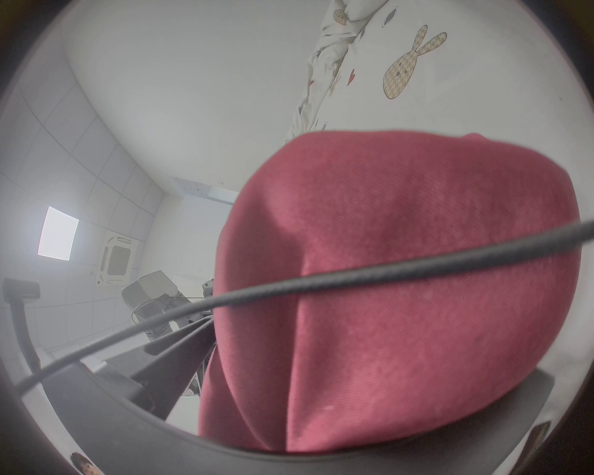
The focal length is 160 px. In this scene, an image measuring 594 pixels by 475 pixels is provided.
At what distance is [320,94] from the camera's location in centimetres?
44.9

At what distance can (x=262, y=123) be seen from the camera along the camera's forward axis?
1.068m
